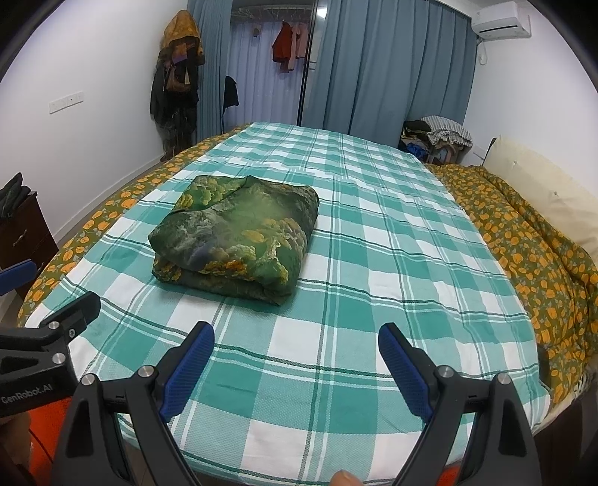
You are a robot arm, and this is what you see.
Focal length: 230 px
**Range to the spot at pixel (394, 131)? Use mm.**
about 1834 mm

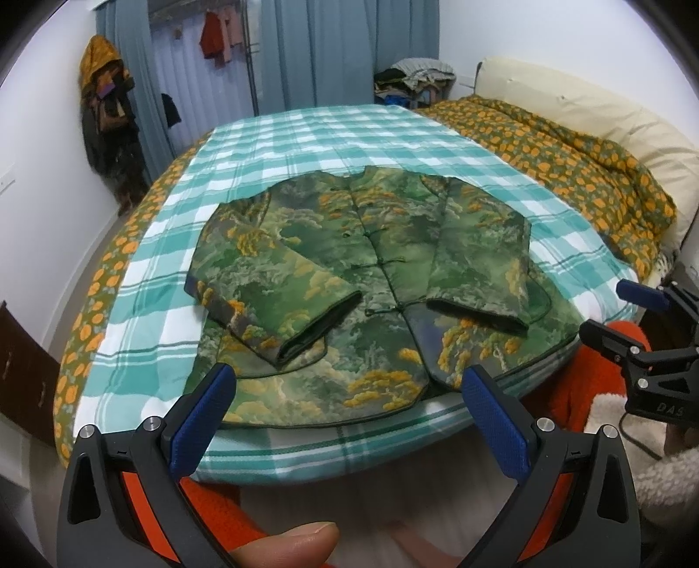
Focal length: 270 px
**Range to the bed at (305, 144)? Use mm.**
about 885 mm

